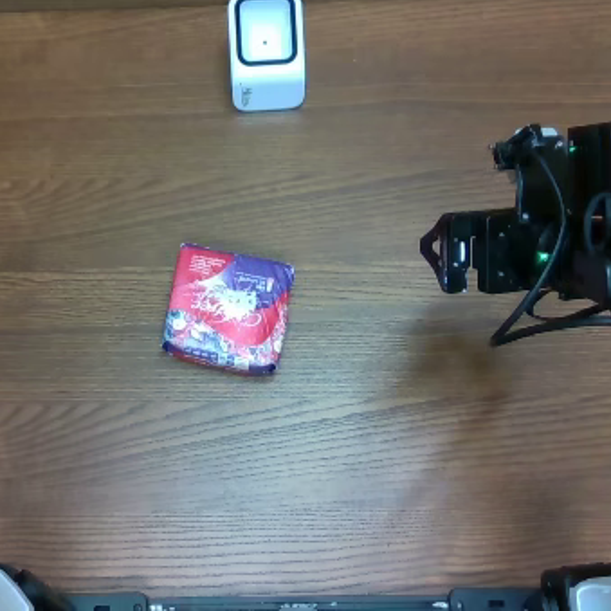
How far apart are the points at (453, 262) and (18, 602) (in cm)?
45.0
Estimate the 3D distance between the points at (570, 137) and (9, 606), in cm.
55.5
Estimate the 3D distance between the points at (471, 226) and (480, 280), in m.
0.045
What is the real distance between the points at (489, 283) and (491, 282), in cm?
0.2
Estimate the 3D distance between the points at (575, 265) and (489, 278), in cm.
7.9
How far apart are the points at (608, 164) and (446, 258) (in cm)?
15.6
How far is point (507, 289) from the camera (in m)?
0.668
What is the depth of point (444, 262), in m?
0.678
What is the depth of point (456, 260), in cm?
67.4
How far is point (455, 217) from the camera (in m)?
0.669
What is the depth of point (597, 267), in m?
0.519
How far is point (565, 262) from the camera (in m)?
0.604
